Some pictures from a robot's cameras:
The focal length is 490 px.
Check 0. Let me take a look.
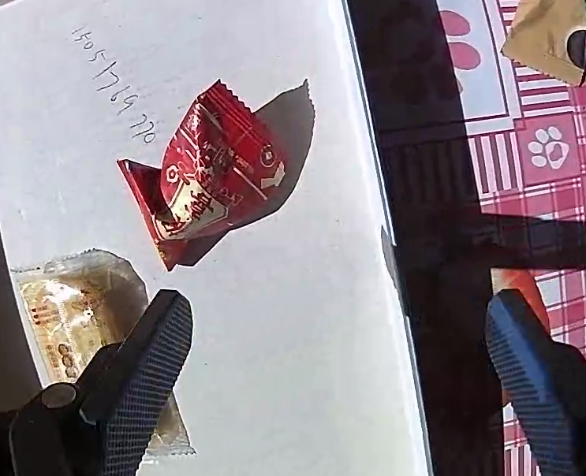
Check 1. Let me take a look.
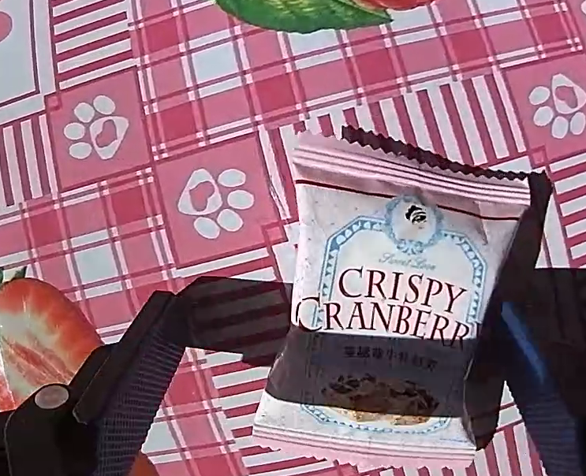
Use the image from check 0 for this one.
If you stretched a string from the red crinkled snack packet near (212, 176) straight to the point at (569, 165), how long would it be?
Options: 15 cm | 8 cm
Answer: 15 cm
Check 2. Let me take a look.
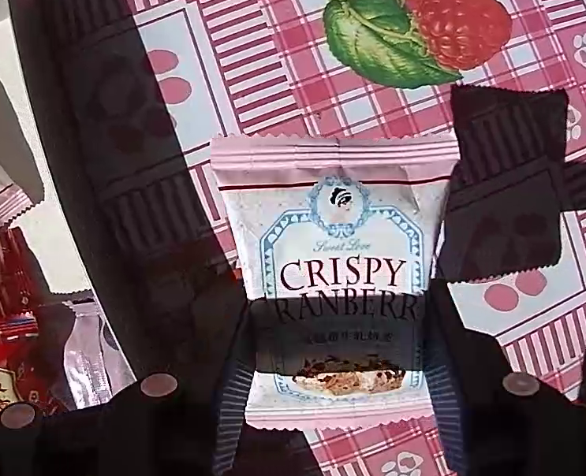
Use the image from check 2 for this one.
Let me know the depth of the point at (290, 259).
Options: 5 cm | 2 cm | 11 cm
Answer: 11 cm
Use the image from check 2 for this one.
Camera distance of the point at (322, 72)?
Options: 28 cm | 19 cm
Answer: 19 cm
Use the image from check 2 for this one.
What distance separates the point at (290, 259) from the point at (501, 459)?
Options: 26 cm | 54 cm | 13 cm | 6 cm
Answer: 6 cm
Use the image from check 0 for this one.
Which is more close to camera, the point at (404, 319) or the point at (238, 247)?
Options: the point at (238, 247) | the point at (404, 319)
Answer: the point at (404, 319)
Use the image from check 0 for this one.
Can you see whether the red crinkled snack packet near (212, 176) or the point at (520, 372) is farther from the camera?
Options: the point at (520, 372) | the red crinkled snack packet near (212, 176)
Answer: the red crinkled snack packet near (212, 176)
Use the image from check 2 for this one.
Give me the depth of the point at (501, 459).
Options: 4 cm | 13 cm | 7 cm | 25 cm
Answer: 7 cm
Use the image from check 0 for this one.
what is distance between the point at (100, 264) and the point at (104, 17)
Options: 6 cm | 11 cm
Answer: 11 cm
